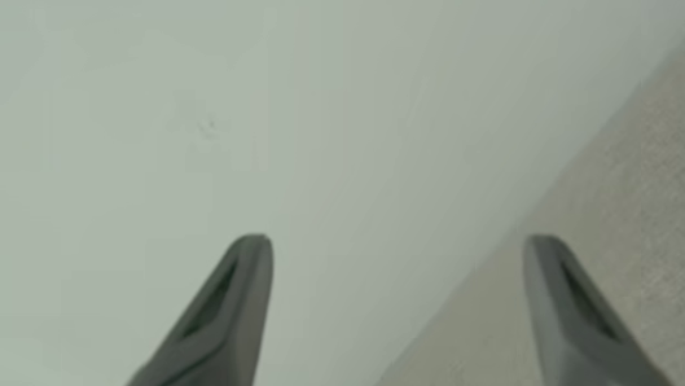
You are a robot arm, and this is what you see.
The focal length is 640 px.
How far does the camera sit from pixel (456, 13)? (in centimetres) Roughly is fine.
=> It's roughly 55cm from the lens.
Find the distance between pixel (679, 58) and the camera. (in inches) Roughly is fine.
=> Looks like 14in.
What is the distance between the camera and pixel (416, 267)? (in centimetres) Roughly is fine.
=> It's 69cm away.
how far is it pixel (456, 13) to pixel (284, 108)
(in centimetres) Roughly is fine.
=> My estimate is 19cm.
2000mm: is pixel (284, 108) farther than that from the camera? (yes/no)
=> no
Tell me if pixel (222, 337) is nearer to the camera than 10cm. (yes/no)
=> yes
